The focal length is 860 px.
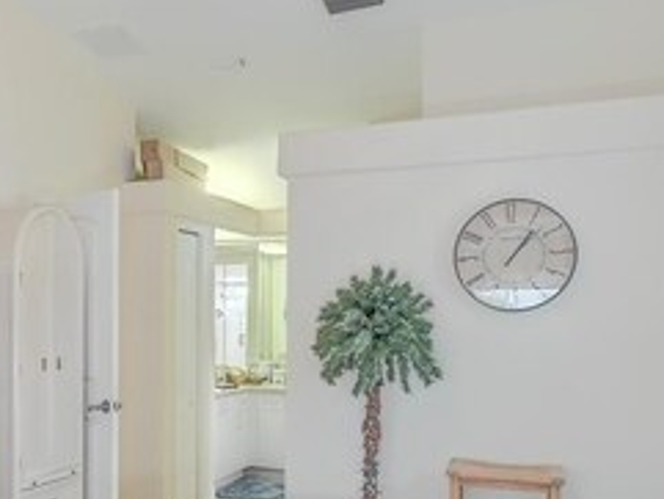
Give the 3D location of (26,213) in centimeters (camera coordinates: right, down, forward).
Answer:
(-140, -17, 378)

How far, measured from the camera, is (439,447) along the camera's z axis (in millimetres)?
4315

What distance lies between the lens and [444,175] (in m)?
4.42

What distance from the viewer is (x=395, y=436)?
172 inches

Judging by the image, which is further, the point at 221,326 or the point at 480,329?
the point at 221,326

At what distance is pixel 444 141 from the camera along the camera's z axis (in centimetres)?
440

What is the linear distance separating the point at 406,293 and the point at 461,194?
57 centimetres

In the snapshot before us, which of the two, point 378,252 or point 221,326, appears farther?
point 221,326

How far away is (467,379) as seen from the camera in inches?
170

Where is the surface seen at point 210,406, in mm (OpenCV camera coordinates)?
(-861, 1108, 5971)

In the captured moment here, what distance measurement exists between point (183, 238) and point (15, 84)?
1.62 m

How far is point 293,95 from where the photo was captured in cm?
550

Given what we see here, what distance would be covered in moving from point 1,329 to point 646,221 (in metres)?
2.91

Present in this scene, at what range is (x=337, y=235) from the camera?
4.53m

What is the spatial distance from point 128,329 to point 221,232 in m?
1.50

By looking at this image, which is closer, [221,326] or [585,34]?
[585,34]

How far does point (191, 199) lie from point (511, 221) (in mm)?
2169

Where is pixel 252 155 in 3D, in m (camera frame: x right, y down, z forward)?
(-0.61, -0.68, 6.33)

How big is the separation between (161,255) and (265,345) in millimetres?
2585

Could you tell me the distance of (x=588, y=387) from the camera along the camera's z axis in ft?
13.7

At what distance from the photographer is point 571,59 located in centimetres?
466
